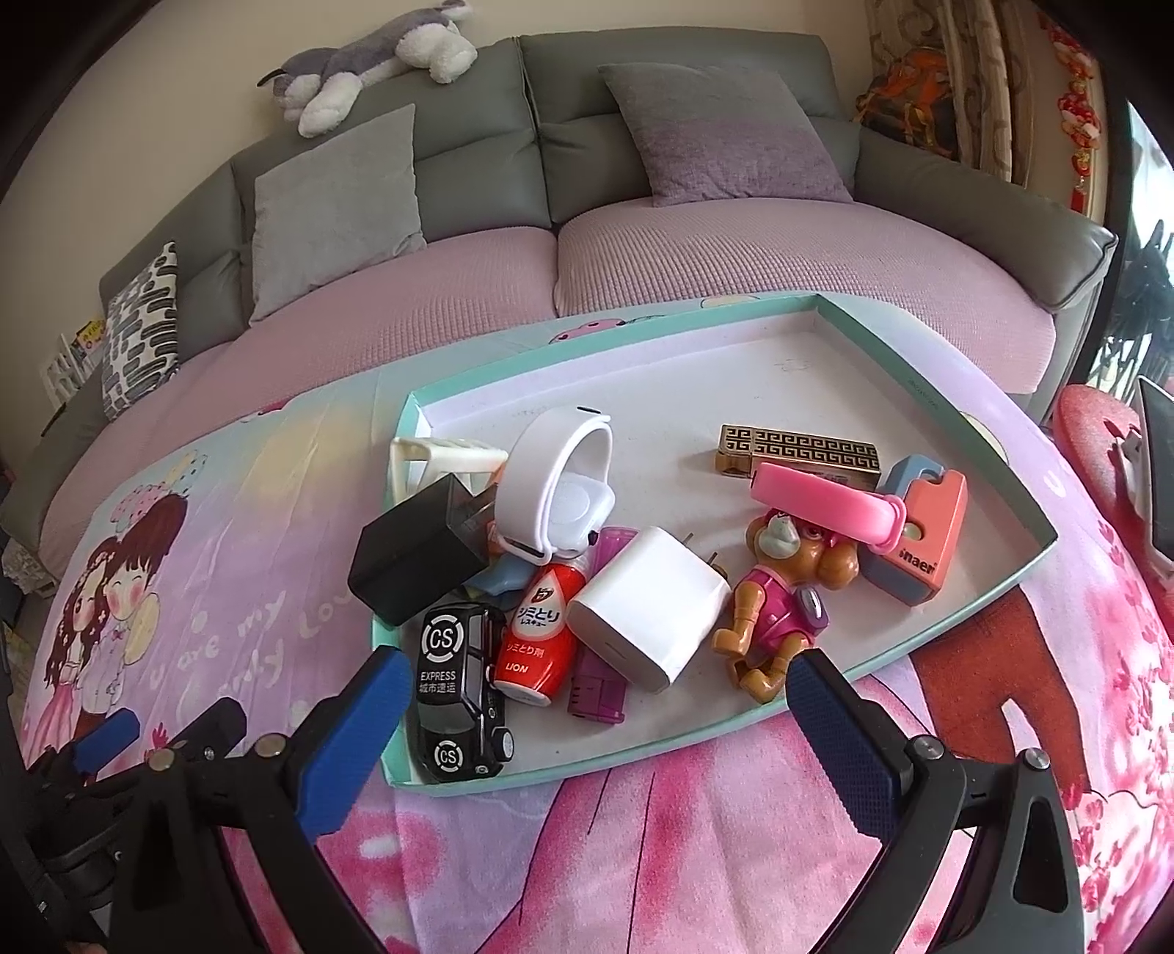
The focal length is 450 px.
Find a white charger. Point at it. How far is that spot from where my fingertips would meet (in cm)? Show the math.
Where the fingertips would meet: at (598, 642), depth ≈ 12.9 cm
White charger: at (650, 613), depth ≈ 14.1 cm
Forward = object depth - fingertip depth = 14.1 - 12.9 = 1.2 cm
Right of the fingertips ≈ 1.7 cm
Down from the fingertips ≈ -0.6 cm
Total distance = √(forward² + right² + down²) = √(1.2² + 1.7² + (-0.6)²) = 2.2 cm
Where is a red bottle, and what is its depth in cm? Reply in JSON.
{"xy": [535, 635], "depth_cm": 15.6}
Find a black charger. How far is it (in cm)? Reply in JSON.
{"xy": [412, 561], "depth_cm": 15.4}
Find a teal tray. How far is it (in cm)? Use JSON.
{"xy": [954, 439], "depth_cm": 18.3}
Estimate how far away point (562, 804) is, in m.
0.135
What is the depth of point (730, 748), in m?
0.138
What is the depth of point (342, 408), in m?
0.327
